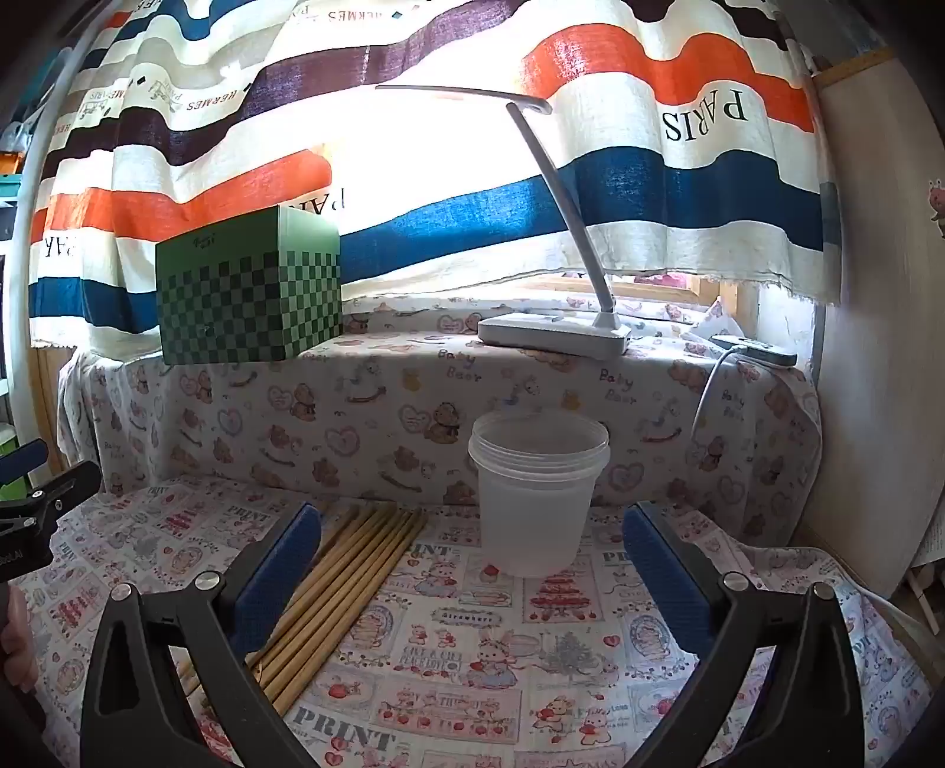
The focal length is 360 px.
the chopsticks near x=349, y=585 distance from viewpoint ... 22.0 cm
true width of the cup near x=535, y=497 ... 7.7 cm
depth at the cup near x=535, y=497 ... 21.5 cm
